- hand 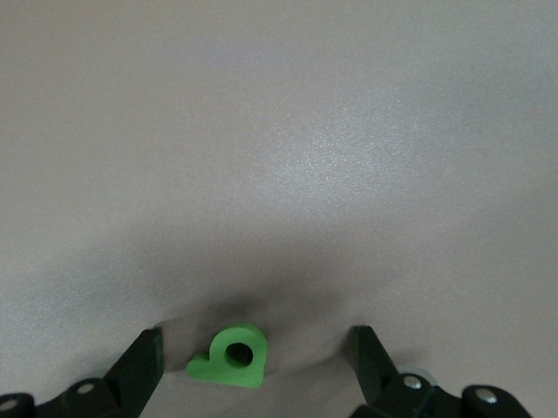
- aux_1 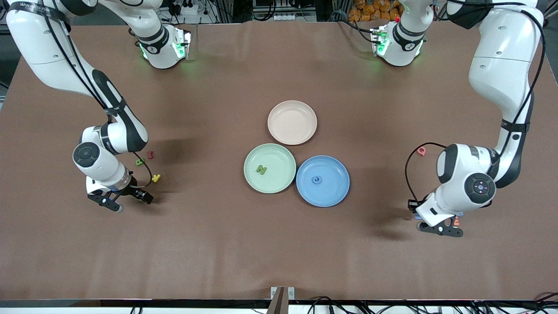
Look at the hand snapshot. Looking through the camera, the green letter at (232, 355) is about 147mm away.
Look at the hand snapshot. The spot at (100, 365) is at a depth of 146mm.
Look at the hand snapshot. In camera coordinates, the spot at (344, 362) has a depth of 147mm.
